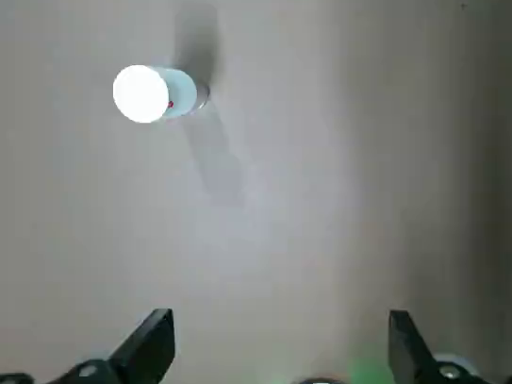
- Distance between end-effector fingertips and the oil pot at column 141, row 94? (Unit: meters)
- 0.321 meters
